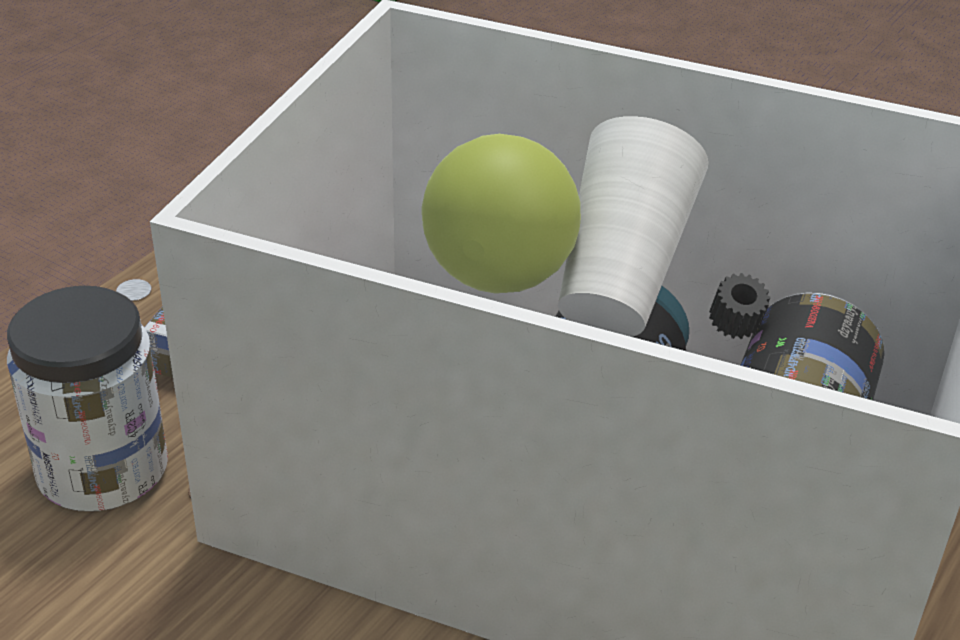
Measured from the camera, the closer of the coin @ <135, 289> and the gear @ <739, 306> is the gear.
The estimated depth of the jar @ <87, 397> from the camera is 0.747 metres.
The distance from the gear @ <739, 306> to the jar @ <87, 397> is 0.357 metres.
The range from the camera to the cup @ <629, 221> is 0.704 metres.
